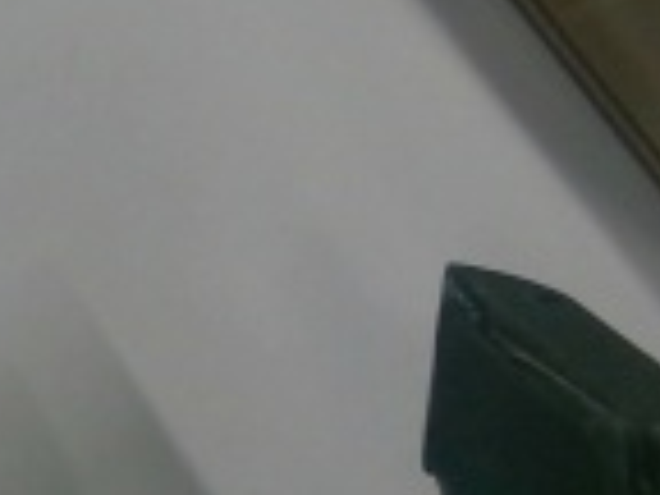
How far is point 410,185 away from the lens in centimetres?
18.3

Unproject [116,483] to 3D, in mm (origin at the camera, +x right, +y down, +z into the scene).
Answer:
(-28, 32, 130)

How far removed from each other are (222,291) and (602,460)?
0.270ft

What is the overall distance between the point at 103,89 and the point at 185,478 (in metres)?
0.063

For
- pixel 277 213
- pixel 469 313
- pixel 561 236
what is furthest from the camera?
pixel 561 236

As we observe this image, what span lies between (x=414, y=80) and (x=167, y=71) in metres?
0.052

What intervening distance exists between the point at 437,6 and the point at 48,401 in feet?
0.388

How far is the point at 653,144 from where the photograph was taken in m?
0.214

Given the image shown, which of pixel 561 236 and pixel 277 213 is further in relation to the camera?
pixel 561 236

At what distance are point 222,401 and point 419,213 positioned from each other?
55 millimetres

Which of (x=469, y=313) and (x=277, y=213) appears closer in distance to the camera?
(x=469, y=313)

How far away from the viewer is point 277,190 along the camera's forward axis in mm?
166

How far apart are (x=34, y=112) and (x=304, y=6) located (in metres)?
0.062

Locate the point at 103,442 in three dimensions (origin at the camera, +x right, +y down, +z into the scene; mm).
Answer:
(-30, 26, 132)

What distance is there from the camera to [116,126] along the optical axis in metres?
0.154

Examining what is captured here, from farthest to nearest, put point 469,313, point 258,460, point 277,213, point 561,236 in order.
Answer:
1. point 561,236
2. point 277,213
3. point 258,460
4. point 469,313

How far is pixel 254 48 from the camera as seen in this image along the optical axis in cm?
17.7

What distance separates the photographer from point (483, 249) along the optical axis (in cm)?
18.6

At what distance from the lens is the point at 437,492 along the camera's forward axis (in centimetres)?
15.9

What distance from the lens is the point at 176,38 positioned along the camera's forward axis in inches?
6.63

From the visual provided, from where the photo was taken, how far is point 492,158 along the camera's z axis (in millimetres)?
197

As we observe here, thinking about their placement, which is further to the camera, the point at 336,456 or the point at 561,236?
the point at 561,236

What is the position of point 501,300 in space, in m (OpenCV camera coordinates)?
(0.015, 0.005, 0.098)
